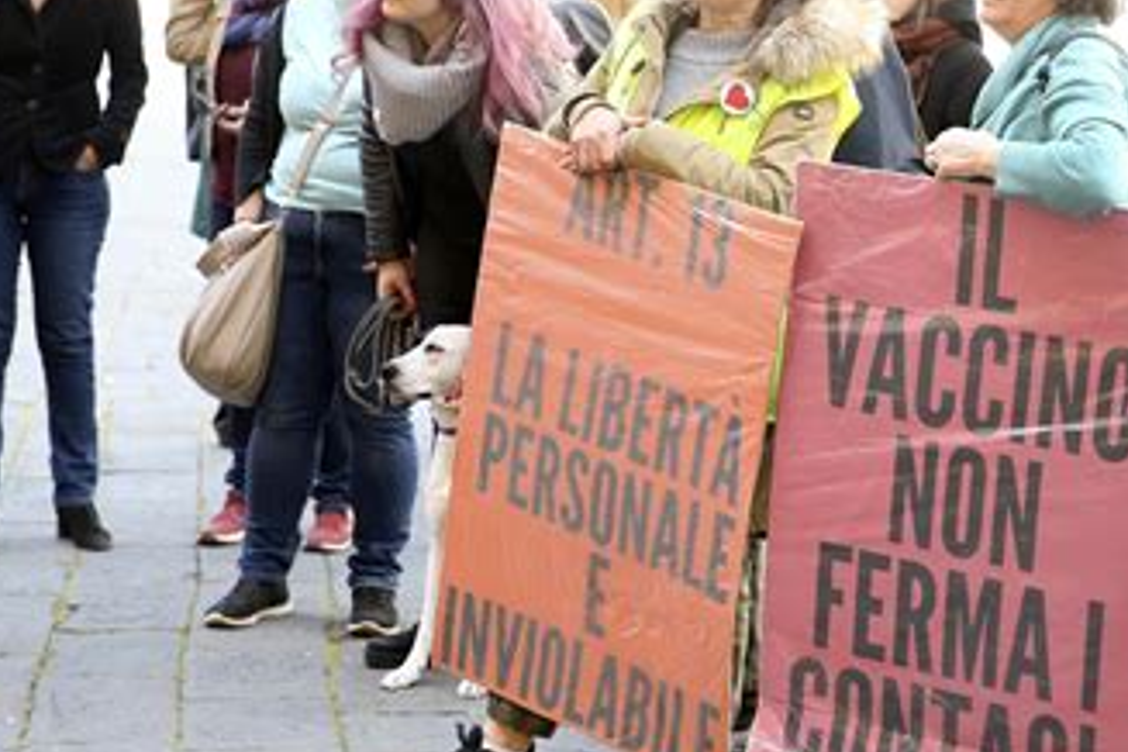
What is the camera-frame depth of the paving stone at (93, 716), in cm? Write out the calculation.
Edge pixels: (34, 712), (172, 711)
Physical span across the line of sight ≈ 28.9 cm
Span in the image = √((172 − 34)² + (712 − 711)²) = 138 px
Focal length ≈ 3100 px
Depth = focal length × physical span / span in the image = 3100 × 28.9 / 138 = 649.2 cm
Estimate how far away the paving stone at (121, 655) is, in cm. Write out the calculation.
Edge pixels: (55, 654), (176, 654)
Physical span across the line of sight ≈ 27.4 cm
Span in the image = 176 − 55 = 121 px
Depth = focal length × physical span / span in the image = 3100 × 27.4 / 121 = 702.0 cm
